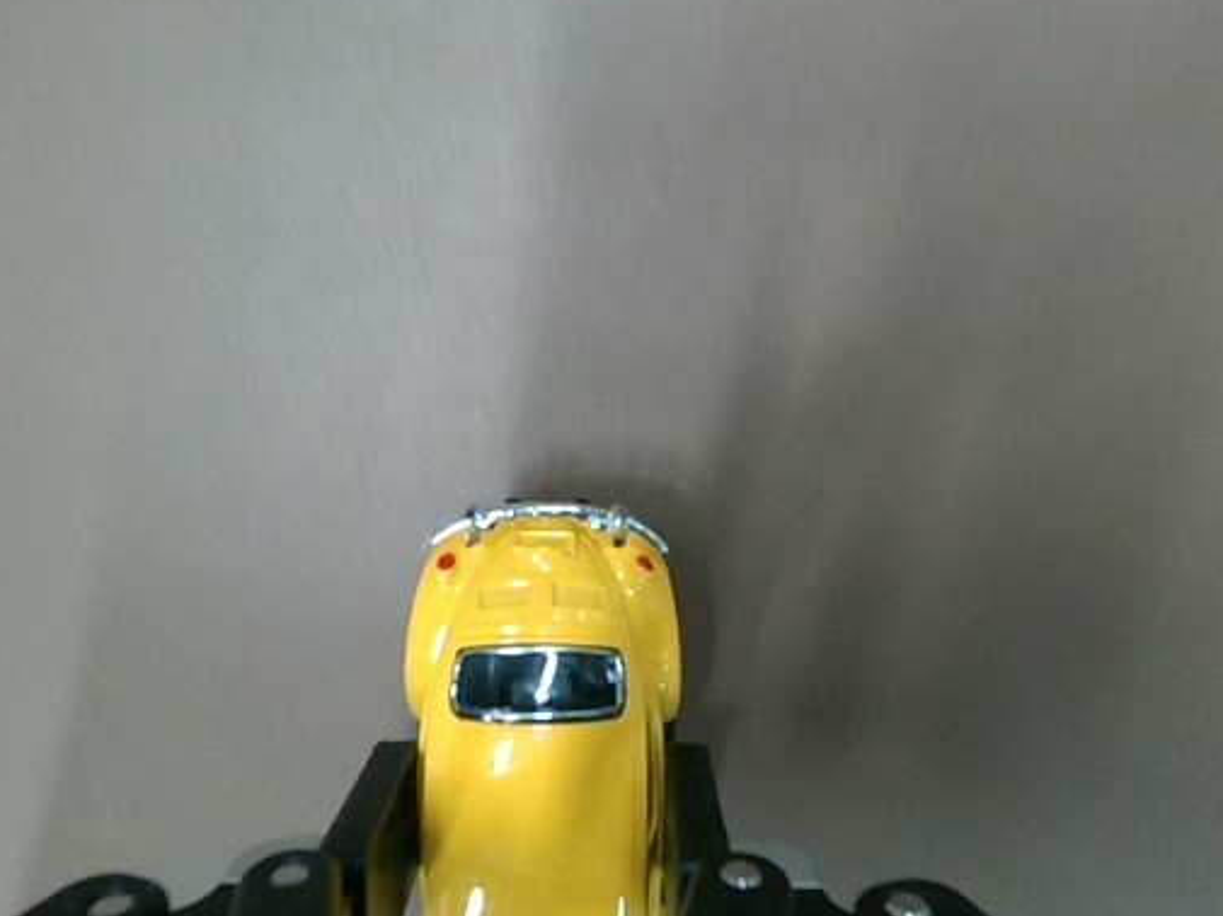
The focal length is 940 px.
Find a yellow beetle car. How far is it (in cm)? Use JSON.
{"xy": [546, 650], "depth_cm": 14.0}
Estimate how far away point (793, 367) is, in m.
0.175
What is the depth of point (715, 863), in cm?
11.9
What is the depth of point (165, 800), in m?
0.193
